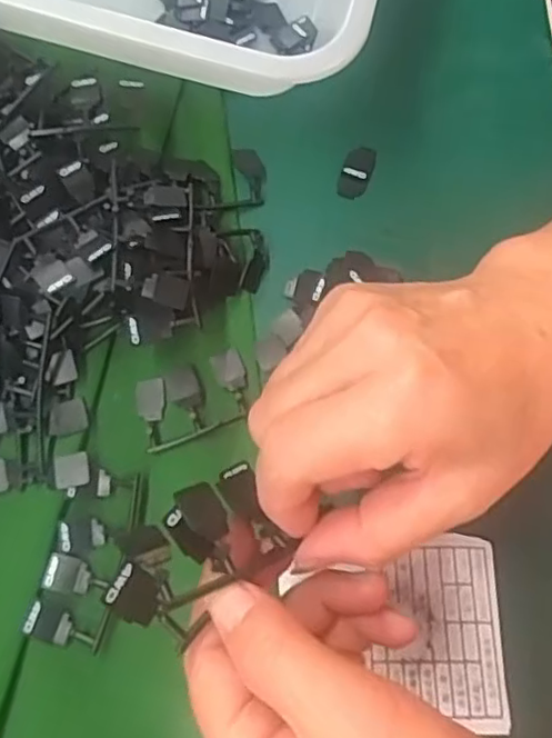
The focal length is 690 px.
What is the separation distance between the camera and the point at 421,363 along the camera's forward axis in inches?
7.60

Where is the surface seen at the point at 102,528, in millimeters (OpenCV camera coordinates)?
(-73, 65, 303)

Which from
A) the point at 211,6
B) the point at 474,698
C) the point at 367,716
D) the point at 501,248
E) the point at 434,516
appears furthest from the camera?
the point at 211,6

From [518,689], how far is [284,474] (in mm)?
158

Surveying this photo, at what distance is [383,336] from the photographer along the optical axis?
7.99 inches

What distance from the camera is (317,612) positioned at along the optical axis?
244mm

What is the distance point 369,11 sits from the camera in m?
0.278

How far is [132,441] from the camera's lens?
309mm

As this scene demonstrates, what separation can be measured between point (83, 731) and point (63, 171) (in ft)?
0.750

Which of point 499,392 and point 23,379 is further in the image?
point 23,379

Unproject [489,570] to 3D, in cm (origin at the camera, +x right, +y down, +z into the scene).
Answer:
(8.7, 8.0, 30.1)

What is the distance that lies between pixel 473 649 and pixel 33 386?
0.691 feet

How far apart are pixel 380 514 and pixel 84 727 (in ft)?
0.521

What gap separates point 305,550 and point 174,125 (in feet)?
0.699

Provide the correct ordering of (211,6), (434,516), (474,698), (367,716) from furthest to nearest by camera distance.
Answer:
(211,6) → (474,698) → (434,516) → (367,716)

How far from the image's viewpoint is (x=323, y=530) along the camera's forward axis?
0.745ft

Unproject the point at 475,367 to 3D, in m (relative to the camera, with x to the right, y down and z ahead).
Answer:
(0.057, -0.002, 0.201)

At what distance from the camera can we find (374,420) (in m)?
0.194

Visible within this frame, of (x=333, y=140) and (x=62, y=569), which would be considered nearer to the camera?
(x=62, y=569)

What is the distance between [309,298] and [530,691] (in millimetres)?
178

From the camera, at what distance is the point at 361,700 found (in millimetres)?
192

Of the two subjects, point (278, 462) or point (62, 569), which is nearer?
point (278, 462)

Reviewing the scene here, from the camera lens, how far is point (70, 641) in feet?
0.968
